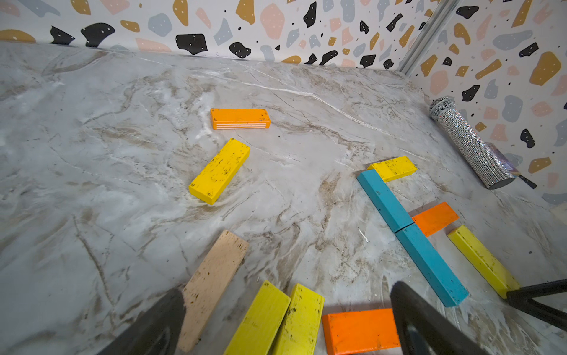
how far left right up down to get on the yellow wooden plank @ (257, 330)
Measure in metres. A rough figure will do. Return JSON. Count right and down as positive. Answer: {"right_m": -0.02, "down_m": 0.08}
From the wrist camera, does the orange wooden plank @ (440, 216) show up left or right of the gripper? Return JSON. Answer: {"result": "right"}
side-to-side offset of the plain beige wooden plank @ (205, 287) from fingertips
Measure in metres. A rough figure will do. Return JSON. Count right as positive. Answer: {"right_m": -0.06}
